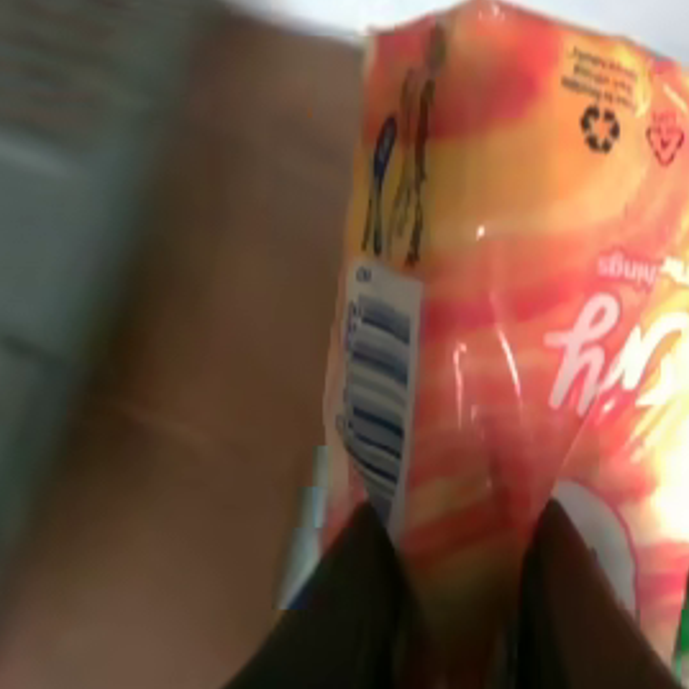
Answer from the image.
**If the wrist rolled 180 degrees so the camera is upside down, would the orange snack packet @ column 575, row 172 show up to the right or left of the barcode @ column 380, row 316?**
left

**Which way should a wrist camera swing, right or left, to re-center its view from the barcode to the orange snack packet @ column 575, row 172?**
right

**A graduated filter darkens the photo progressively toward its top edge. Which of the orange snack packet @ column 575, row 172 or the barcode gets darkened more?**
the orange snack packet

